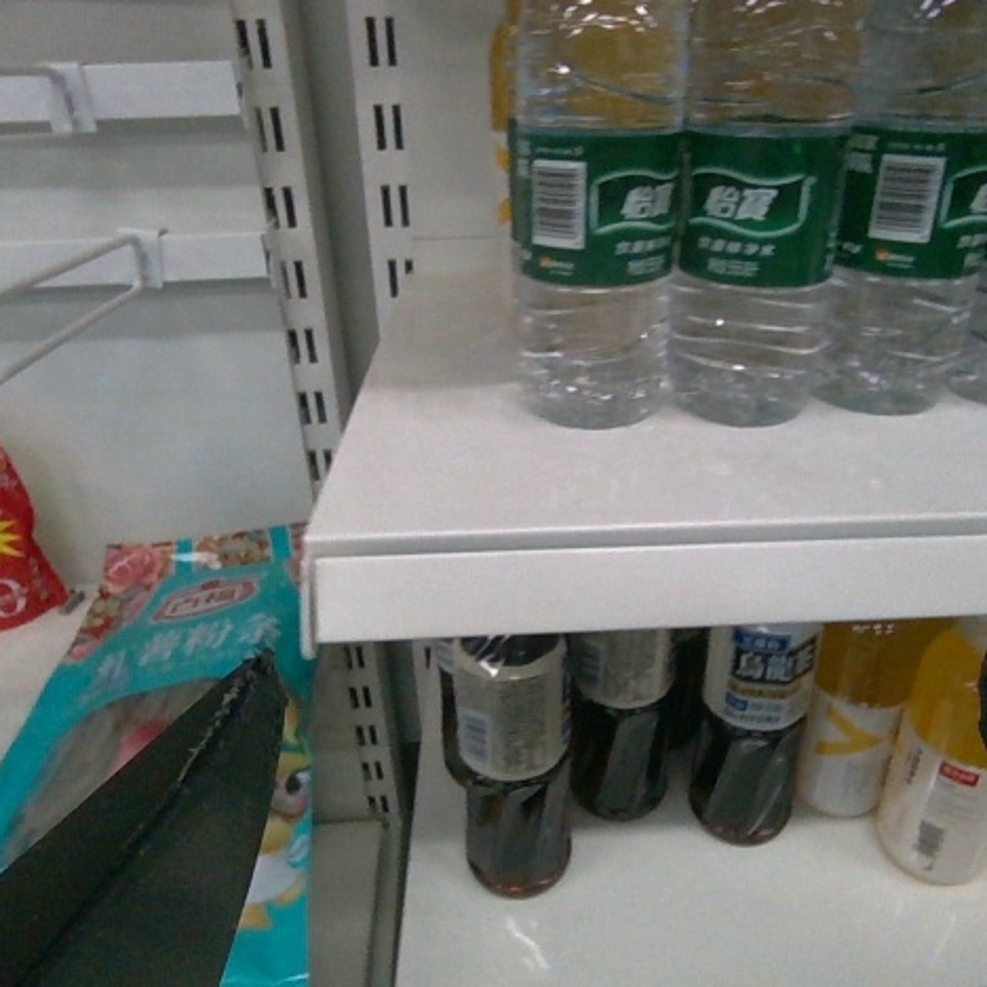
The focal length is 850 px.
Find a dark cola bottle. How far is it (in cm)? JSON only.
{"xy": [758, 665], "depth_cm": 45.2}
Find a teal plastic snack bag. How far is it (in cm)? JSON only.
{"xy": [182, 608], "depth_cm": 59.5}
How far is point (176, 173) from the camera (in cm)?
54.4
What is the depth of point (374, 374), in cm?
42.1
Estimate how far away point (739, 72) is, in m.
0.299
